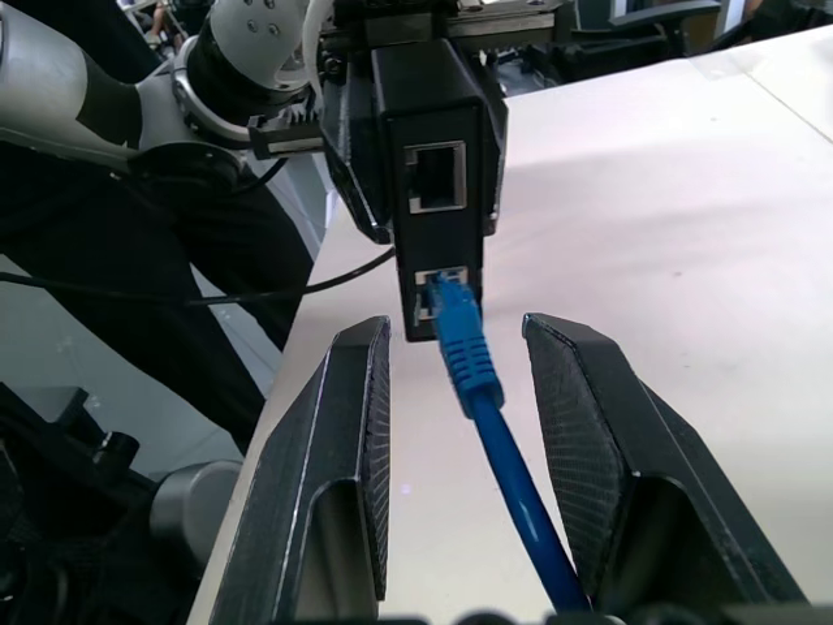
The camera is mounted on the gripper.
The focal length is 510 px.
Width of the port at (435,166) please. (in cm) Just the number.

1.3

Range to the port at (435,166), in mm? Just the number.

112

